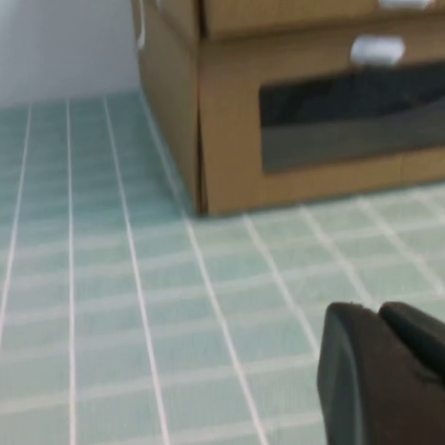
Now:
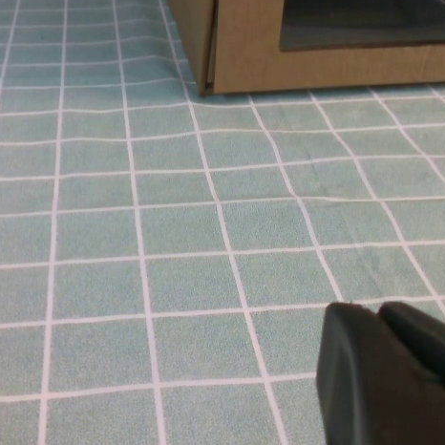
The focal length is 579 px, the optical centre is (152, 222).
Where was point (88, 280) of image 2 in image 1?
[108, 411]
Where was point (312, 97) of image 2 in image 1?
[302, 208]
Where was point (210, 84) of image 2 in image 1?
[205, 208]
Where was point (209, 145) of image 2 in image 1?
[209, 262]
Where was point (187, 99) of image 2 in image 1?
[186, 221]
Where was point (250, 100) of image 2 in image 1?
[245, 215]
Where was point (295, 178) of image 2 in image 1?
[293, 287]
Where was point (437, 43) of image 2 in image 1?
[408, 149]
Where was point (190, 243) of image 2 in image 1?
[201, 363]
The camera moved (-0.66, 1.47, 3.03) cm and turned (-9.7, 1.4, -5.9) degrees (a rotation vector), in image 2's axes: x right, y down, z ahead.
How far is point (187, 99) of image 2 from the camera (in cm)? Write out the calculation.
Match in image 1: (186, 221)
Lens distortion: small
Without the rotation = (186, 221) rotated by (9.7, -1.4, 5.9) degrees = (177, 125)
Disparity in y = 125 - 99 = 26 px
Pixels from centre = 125 - 222 = -97 px
Depth = (focal length × move down - pixels from centre × move ahead) / disparity = (579 × 1.47 - (-97) × 3.03) / 26 = (851.13 - (-293.91)) / 26 = 1145.04 / 26 = 44.0 cm
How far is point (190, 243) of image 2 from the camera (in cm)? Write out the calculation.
Match in image 1: (201, 363)
Lens distortion: small
Without the rotation = (201, 363) rotated by (9.7, -1.4, 5.9) degrees = (176, 266)
Disparity in y = 266 - 243 = 23 px
Pixels from centre = 266 - 222 = 44 px
Depth = (focal length × move down - pixels from centre × move ahead) / disparity = (579 × 1.47 - 44 × 3.03) / 23 = (851.13 - 133.32) / 23 = 717.81 / 23 = 31.2 cm
